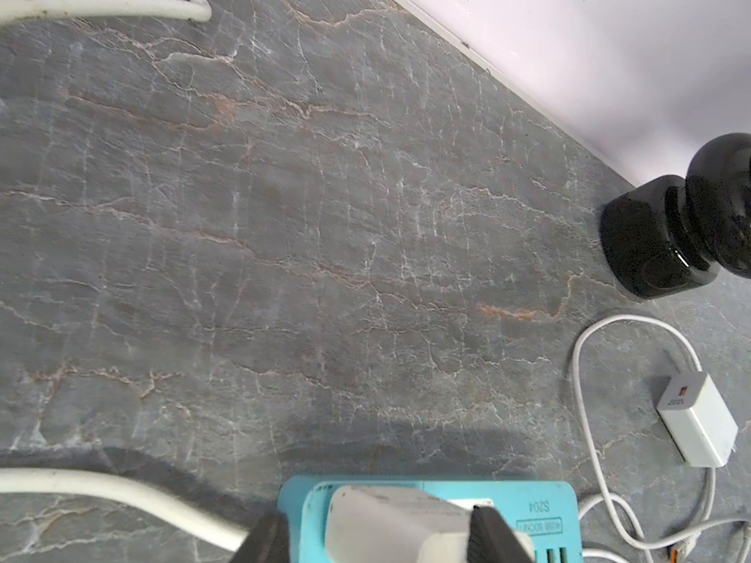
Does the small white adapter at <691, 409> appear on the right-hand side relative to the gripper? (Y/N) Y
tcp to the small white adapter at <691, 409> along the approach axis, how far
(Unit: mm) 189
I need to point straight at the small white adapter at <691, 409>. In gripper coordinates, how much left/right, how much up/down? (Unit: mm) 245 to the right and 133 down
